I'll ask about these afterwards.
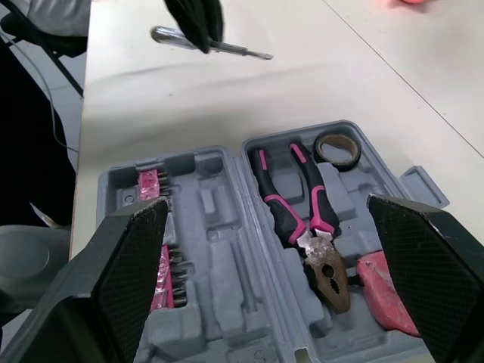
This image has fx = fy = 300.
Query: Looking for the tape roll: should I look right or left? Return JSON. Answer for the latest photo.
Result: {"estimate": "right"}
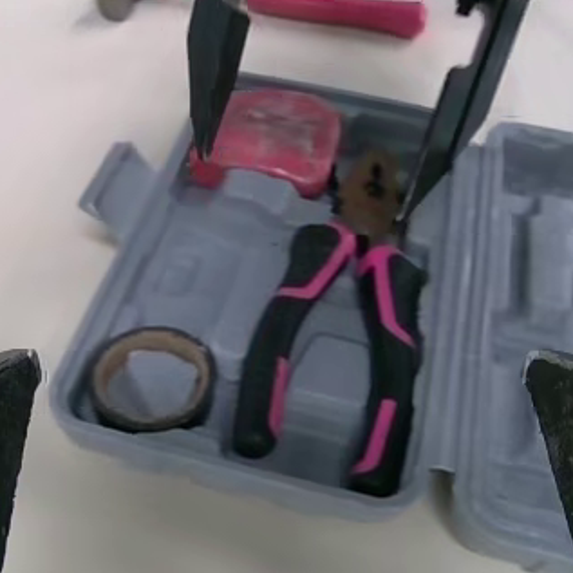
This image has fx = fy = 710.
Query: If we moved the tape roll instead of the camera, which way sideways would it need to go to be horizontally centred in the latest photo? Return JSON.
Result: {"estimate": "right"}
